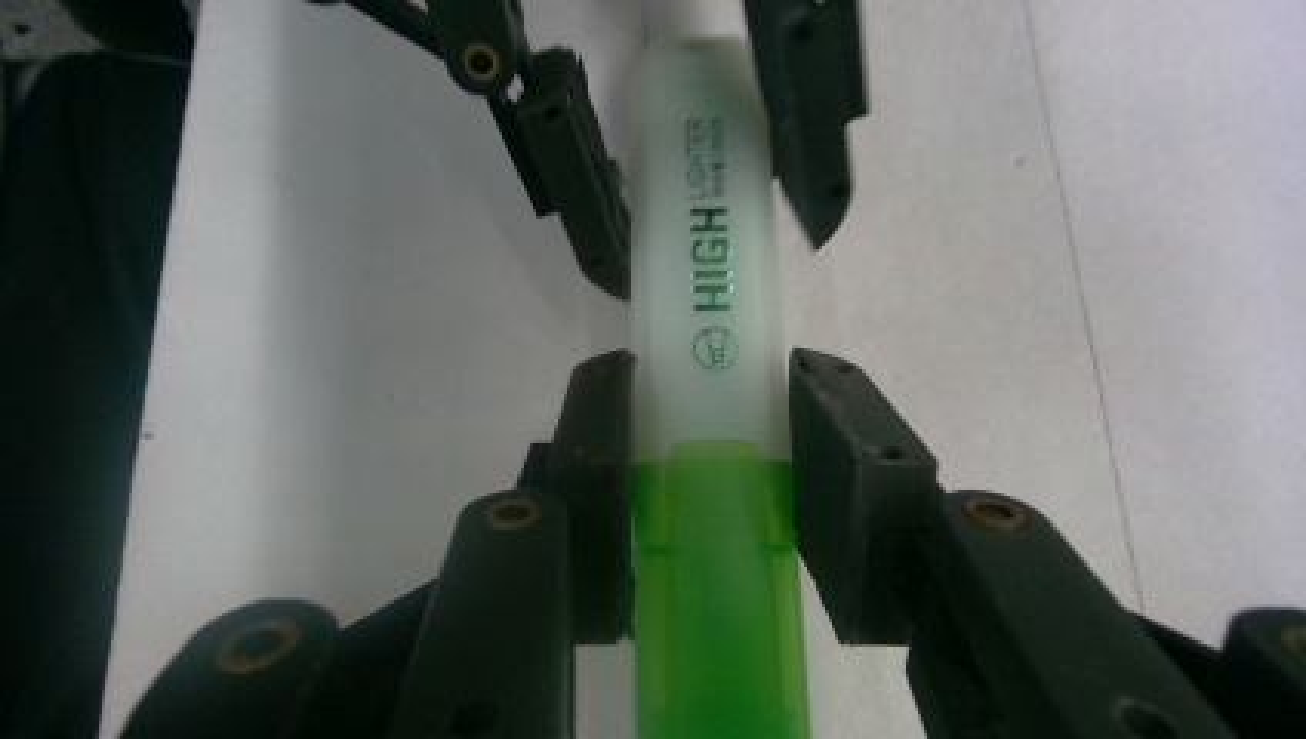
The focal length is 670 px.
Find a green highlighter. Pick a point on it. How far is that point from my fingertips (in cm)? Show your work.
Where the fingertips would meet: pixel (704, 407), depth ≈ 11.2 cm
Green highlighter: pixel (713, 463), depth ≈ 7.8 cm
Ahead = object depth - fingertip depth = 7.8 - 11.2 = -3.4 cm
Right of the fingertips ≈ -0.2 cm
Down from the fingertips ≈ 0.5 cm
Total distance = √(ahead² + right² + down²) = √((-3.4)² + (-0.2)² + 0.5²) = 3.4 cm
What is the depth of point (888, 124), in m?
0.154
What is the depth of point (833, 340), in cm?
14.1
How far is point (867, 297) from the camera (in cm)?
14.4
